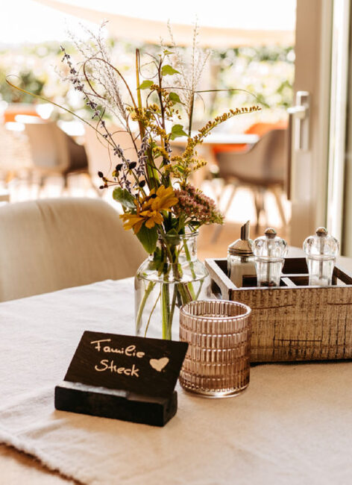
To fit around the pink ribbed glass candle holder at pixel x=215, y=347, the fingers should spread 0.063 m.
The glass vase at pixel x=168, y=286 has a width of 0.077 m.
In the comparison between the metal shaker lid at pixel x=242, y=243 and the chalkboard place card at pixel x=122, y=377, the closer to the camera is the chalkboard place card.
The distance from the camera to the pink ribbed glass candle holder at pixel x=215, y=347 is 0.988 m.
In reality, between the metal shaker lid at pixel x=242, y=243 and the chalkboard place card at pixel x=122, y=377, the bigger object is the chalkboard place card.
